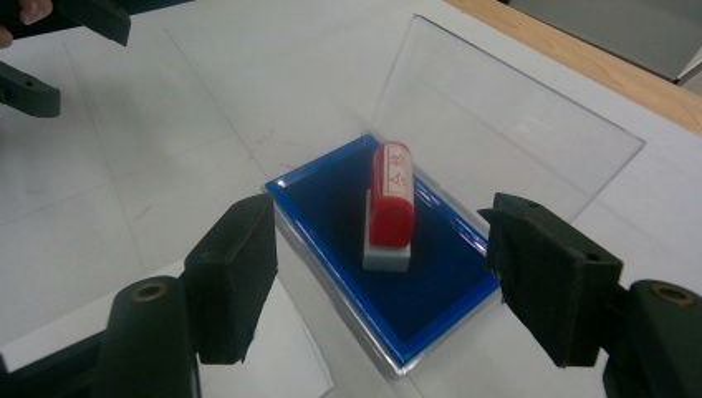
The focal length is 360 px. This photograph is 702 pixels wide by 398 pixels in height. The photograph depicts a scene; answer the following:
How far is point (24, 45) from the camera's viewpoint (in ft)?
1.146

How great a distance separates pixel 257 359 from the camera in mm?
176

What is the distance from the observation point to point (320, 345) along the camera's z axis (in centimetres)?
18.1

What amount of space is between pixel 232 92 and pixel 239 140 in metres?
0.062

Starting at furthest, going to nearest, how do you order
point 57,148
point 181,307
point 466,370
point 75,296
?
point 57,148 > point 75,296 > point 466,370 > point 181,307

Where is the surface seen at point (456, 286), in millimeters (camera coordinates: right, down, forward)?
(55, 45, 186)

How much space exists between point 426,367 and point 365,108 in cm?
20.2

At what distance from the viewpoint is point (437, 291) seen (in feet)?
0.603

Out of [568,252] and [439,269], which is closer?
[568,252]

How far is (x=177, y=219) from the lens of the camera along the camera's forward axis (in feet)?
0.752

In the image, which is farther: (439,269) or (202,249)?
(439,269)

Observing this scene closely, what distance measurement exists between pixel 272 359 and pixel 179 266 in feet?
0.257

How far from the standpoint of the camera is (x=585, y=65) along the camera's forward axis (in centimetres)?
37.4

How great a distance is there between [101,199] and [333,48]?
0.790 feet

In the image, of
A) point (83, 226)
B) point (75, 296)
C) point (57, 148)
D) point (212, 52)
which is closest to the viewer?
point (75, 296)

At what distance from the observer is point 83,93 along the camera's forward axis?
1.008 ft

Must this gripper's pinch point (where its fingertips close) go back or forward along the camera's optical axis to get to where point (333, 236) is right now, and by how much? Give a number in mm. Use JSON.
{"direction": "forward", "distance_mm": 92}

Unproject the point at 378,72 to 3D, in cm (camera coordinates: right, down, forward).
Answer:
(2.6, -11.6, 33.2)

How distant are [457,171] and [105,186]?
0.802 ft

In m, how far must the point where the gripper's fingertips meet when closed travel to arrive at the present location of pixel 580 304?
0.058

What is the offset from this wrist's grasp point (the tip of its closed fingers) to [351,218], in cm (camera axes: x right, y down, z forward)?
(-0.8, 0.5, 10.0)

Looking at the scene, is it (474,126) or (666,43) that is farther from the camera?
(666,43)

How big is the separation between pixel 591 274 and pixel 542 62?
1.131 ft

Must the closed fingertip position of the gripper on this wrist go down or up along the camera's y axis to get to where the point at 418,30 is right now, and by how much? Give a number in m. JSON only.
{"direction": "up", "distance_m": 0.107}

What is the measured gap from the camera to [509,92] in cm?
18.8

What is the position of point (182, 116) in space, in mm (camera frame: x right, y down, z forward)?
(-136, -66, 290)

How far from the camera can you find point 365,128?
0.283 metres
